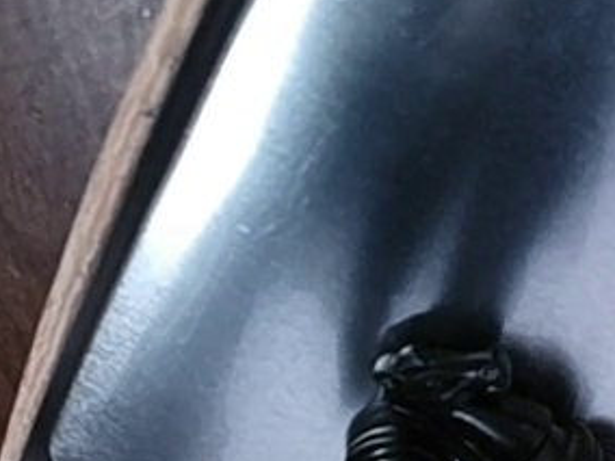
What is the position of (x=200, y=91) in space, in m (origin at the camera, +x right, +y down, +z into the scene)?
(-0.013, -0.016, 0.085)

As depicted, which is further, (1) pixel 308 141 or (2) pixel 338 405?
(2) pixel 338 405

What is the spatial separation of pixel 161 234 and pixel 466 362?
43 millimetres

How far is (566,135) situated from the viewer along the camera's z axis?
3.26 inches

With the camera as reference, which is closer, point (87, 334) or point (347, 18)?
point (347, 18)

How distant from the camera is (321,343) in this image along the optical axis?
10.3 centimetres

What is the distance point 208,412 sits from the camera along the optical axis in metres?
0.113

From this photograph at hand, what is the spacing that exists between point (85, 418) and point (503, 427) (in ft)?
0.220

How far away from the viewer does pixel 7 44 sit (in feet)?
0.284

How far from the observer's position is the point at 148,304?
103 millimetres

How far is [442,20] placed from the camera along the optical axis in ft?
0.256

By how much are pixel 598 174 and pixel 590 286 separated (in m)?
0.017

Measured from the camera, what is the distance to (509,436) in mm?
92

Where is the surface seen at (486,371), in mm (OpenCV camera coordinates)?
(23, 19, 93)

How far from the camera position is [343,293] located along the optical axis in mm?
98

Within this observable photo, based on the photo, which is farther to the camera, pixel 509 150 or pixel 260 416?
pixel 260 416

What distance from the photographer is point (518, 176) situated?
0.087 meters

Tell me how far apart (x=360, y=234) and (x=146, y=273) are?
0.030 meters

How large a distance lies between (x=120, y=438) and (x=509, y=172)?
77 millimetres

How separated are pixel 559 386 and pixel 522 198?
3.3 cm

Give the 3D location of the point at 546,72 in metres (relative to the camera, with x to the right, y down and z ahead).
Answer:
(0.027, -0.018, 0.079)
